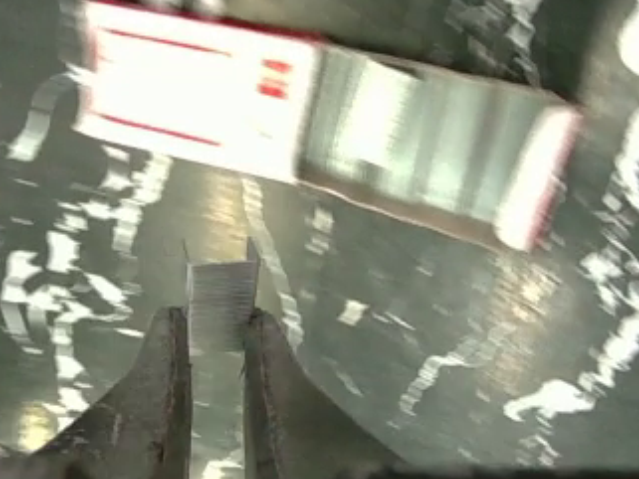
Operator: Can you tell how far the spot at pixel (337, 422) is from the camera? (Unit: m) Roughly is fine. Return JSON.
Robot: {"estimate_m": 0.09}
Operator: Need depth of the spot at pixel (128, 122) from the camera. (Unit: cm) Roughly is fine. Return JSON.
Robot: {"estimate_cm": 22}
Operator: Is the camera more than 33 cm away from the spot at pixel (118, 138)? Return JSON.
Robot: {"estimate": false}
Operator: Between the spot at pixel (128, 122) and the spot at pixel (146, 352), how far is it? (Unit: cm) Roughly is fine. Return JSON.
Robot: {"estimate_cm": 12}
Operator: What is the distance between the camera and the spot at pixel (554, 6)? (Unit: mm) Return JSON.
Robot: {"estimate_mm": 198}
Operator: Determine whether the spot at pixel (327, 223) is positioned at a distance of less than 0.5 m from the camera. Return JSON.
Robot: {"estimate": true}
